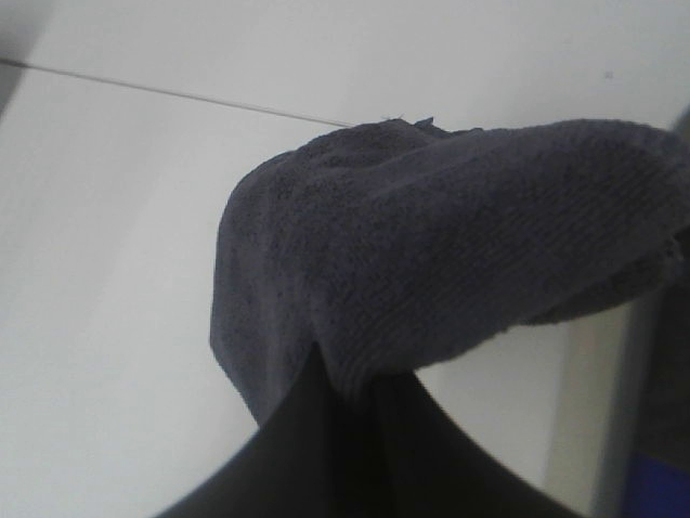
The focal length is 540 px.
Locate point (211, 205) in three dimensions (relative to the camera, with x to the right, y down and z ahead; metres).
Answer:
(-0.123, -0.050, 0.501)

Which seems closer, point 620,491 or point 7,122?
point 620,491

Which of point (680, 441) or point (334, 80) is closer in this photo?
point (680, 441)

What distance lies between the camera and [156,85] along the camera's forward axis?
545 mm

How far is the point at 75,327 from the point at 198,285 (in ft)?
0.38

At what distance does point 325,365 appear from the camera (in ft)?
0.34

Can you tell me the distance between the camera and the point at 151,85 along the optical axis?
0.55m

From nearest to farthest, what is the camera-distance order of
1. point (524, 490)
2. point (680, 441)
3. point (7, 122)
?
point (524, 490), point (680, 441), point (7, 122)

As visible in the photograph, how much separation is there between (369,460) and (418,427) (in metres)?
0.02

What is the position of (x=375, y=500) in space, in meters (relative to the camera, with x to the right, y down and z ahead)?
(0.005, 0.043, 0.099)

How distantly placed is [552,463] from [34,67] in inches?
24.39

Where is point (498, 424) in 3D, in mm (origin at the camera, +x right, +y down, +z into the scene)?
(117, 125, 418)

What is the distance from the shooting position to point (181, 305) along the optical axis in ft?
1.57

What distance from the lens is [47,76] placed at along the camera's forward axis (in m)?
0.57

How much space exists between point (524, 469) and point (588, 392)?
7.5cm

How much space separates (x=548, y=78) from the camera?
1.607 ft

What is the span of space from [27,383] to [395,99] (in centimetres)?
41.3

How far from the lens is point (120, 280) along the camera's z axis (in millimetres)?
492

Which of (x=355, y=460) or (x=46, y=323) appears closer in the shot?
(x=355, y=460)

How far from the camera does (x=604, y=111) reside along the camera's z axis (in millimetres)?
474

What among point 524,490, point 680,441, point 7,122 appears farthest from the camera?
point 7,122

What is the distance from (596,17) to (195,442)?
0.52 meters

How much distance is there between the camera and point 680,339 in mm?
403
